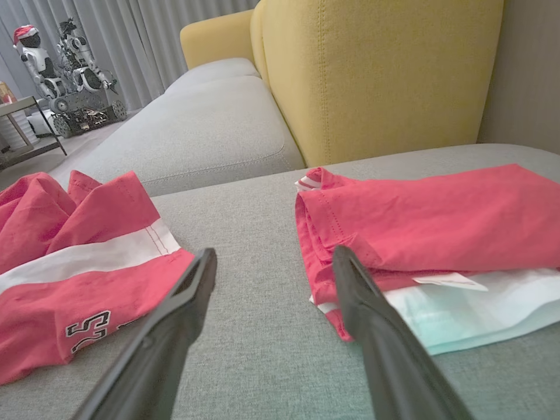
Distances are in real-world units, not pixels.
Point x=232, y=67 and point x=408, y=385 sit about 2.16m from each other.
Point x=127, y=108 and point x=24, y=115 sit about 1.01m from each other.
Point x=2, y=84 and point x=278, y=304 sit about 2.63m from each other.
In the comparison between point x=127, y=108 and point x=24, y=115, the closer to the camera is point x=24, y=115.
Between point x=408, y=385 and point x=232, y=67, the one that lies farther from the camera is point x=232, y=67.
